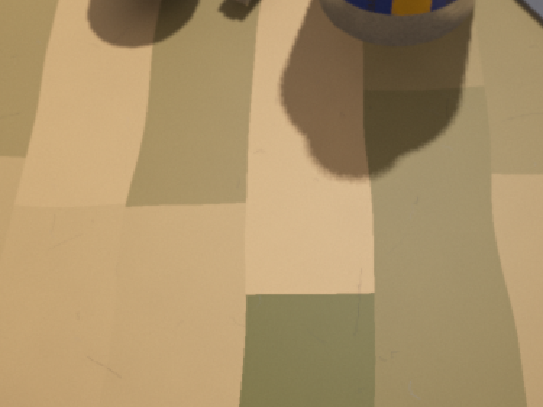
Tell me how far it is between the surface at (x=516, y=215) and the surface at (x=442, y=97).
49 mm
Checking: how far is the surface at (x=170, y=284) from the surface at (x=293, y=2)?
122 mm
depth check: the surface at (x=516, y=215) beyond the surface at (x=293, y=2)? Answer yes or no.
no
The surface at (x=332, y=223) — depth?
232 mm
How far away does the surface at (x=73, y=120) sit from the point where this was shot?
259 mm
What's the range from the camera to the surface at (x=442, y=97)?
254 mm
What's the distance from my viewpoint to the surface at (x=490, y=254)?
223 mm
